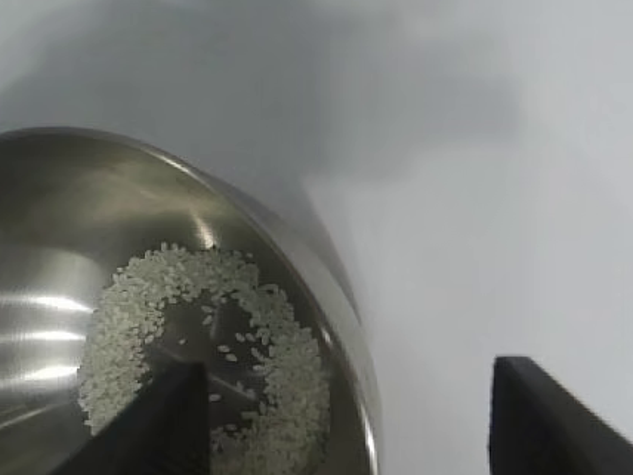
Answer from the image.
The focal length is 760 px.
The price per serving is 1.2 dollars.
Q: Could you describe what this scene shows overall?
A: A shiny metal bowl holding pale, rice-like grains sits on a light, plain surface, partly cut off at the left edge. The grains form a rough ring around a mostly bare patch at the bottom of the bowl. Two dark, blurry gripper fingers reach in from the lower edge.
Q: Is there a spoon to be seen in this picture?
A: No, there isn't
Q: what depth is the grains @ (292, 379) at
[cm] Use a full sentence.
A: The picture puts the grains @ (292, 379) at a depth of 29.9 centimetres.
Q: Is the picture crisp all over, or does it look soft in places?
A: Soft and slightly blurry in places
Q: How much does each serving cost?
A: Each serving costs 1.2 dollars.
